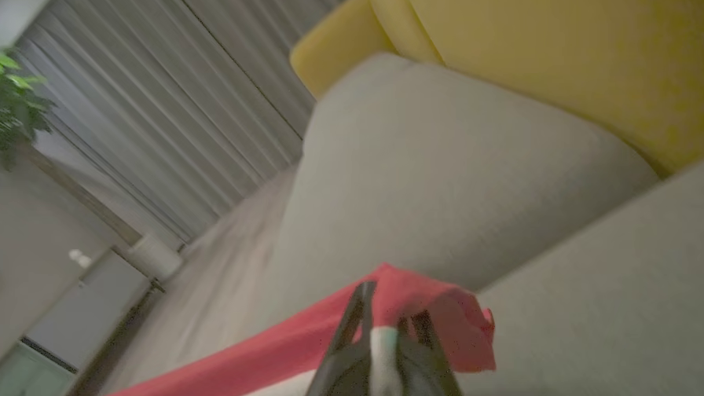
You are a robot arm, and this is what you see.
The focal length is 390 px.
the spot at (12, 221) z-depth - 266 cm
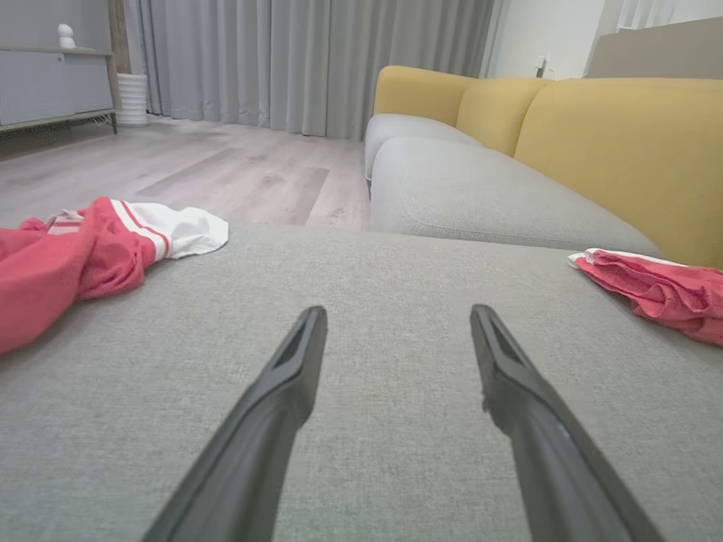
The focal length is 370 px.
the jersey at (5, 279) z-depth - 22 cm
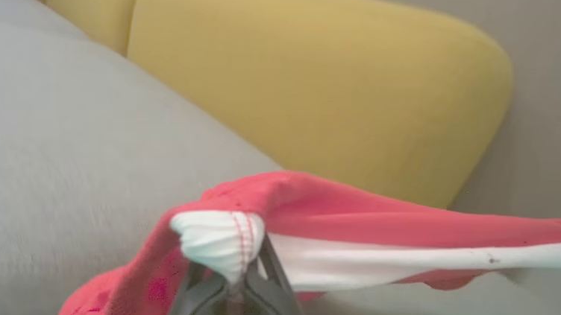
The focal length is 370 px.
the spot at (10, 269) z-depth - 29 cm
